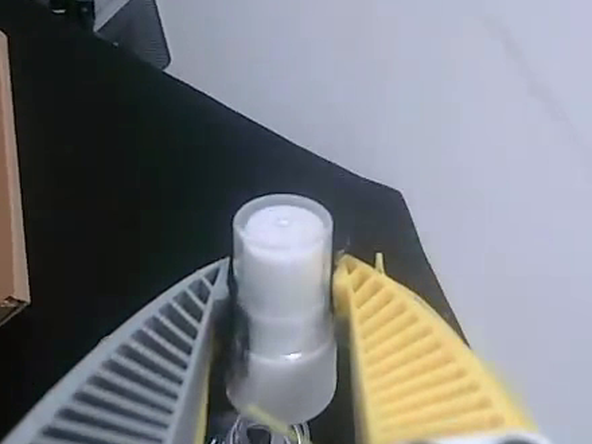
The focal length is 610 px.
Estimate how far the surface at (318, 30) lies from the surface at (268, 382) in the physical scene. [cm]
Roughly 85.0cm.
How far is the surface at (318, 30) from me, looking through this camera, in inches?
Roughly 36.0in.
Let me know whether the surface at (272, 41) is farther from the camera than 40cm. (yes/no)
Yes.
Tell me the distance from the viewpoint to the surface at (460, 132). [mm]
Roughly 745mm.
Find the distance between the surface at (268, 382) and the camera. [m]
Roughly 0.130m.
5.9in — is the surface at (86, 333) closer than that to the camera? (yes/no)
No.
